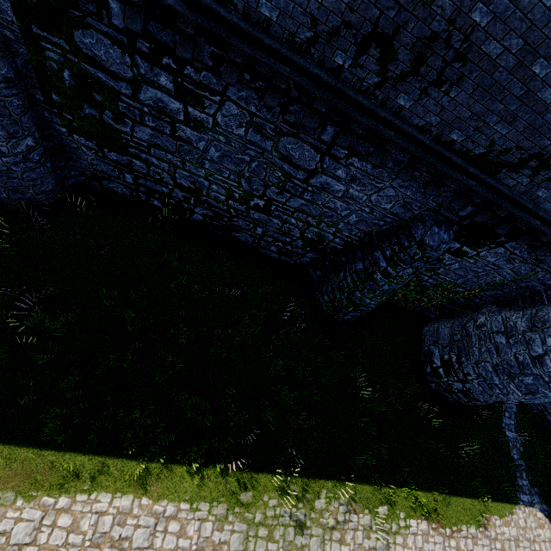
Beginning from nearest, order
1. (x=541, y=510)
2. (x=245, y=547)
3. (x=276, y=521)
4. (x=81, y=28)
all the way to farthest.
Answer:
(x=81, y=28)
(x=245, y=547)
(x=276, y=521)
(x=541, y=510)

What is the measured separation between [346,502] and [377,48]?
43.7ft

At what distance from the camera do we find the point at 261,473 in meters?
9.28

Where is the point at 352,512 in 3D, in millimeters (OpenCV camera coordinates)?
(2795, 8603, 9992)

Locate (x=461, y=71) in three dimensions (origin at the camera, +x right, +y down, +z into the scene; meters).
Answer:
(3.34, -3.66, 4.93)

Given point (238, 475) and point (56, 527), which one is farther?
point (238, 475)

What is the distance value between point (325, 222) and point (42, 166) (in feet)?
30.8

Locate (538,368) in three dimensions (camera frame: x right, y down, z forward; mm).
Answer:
(9763, 3467, 10227)

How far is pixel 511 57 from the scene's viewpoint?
4.65m

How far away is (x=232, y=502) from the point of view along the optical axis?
8.64 metres

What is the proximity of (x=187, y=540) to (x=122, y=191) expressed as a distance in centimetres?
1152

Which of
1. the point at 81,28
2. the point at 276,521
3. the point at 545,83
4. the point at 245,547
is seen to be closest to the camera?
the point at 545,83

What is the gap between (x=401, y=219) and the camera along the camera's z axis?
923cm

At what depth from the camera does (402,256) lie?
9539mm

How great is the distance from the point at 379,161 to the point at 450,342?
10.7m

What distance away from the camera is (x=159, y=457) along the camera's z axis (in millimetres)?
8406

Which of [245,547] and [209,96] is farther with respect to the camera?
[245,547]

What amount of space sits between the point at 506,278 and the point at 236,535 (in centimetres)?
1343

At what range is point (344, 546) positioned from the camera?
9.50 metres

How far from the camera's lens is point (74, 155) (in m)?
9.17

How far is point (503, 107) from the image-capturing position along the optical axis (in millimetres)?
5328

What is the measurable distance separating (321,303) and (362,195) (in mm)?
5474
